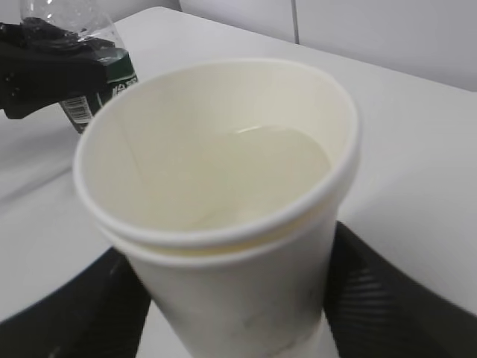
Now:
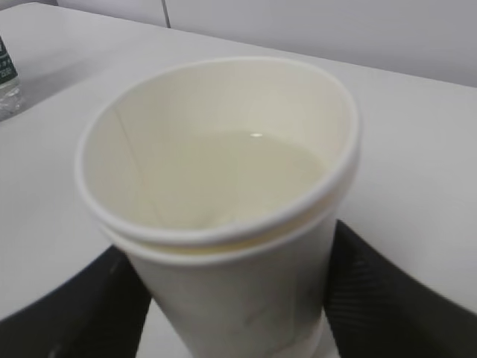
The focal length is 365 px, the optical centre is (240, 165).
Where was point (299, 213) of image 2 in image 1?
moved
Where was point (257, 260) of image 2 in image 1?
moved
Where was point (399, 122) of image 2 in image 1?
out of view
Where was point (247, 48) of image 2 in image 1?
[393, 74]
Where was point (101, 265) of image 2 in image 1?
on the gripper
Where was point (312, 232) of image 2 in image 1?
on the gripper
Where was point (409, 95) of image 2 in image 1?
out of view
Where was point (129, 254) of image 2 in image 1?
on the gripper
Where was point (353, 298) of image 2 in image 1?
on the gripper
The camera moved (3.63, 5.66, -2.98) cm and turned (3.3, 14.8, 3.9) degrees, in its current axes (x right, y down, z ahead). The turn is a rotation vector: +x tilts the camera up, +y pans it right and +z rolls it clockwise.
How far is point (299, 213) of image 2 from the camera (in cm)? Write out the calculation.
In image 1: it moved, so can't triangulate
Depth ≈ 7.5 cm
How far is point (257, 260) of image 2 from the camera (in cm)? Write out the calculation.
In image 1: it moved, so can't triangulate
Depth ≈ 7.6 cm
